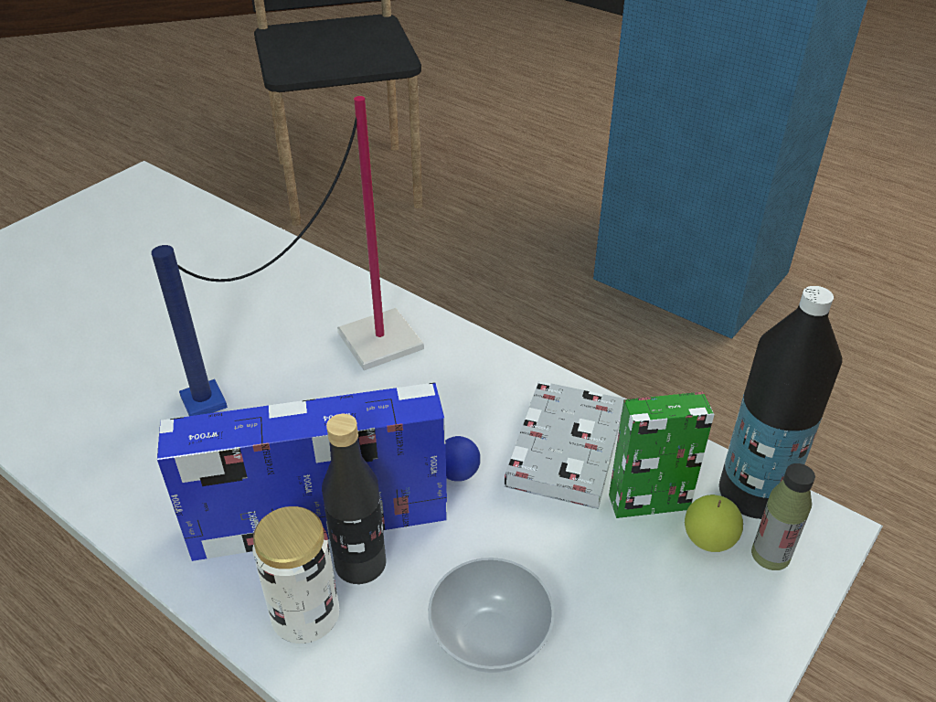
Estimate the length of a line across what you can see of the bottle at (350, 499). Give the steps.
Actual span ≈ 5.7 cm
Endpoints: (324, 502), (378, 496)
Span in the image = √((378 − 324)² + (502 − 496)²) = 54 px
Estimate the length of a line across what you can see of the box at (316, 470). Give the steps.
Actual span ≈ 30.2 cm
Endpoints: (168, 491), (445, 453)
Span in the image = √((445 − 168)² + (491 − 453)²) = 280 px
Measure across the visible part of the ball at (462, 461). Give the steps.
Actual span ≈ 5.4 cm
Endpoints: (462, 436), (463, 480)
Span in the image = √((463 − 462)² + (480 − 436)²) = 44 px
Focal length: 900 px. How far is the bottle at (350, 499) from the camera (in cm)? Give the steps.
Distance = focal length × actual span / span in the image = 900 × 5.7 / 54 = 95.0 cm
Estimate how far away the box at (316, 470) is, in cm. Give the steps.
Distance = focal length × actual span / span in the image = 900 × 30.2 / 280 = 97.1 cm
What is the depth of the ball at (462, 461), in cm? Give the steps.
Distance = focal length × actual span / span in the image = 900 × 5.4 / 44 = 110.5 cm
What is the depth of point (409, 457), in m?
1.005
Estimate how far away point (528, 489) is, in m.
1.124
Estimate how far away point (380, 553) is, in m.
1.014
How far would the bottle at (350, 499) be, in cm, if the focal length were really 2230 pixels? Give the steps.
Distance = focal length × actual span / span in the image = 2230 × 5.7 / 54 = 235.4 cm
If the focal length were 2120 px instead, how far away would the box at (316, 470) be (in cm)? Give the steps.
Distance = focal length × actual span / span in the image = 2120 × 30.2 / 280 = 228.7 cm
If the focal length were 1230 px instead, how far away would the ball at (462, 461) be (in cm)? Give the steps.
Distance = focal length × actual span / span in the image = 1230 × 5.4 / 44 = 151.0 cm
